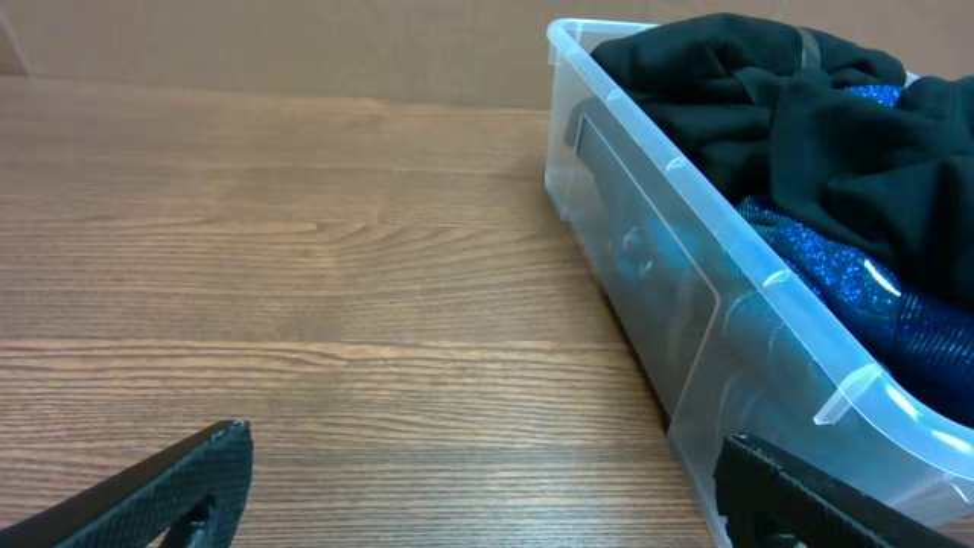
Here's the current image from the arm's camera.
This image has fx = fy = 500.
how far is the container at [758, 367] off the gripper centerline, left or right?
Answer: Approximately 105 millimeters to the right.
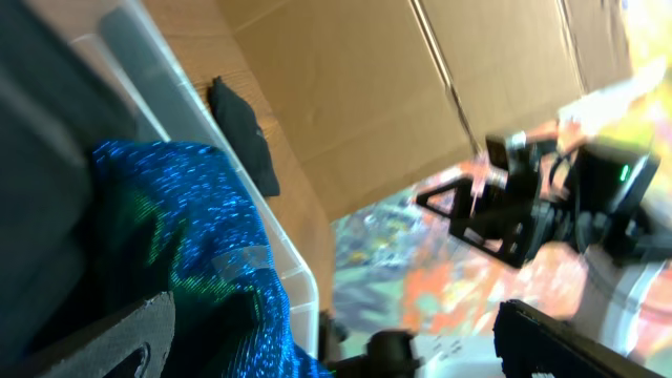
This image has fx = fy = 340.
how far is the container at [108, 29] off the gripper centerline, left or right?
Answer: Approximately 154 millimeters to the left.
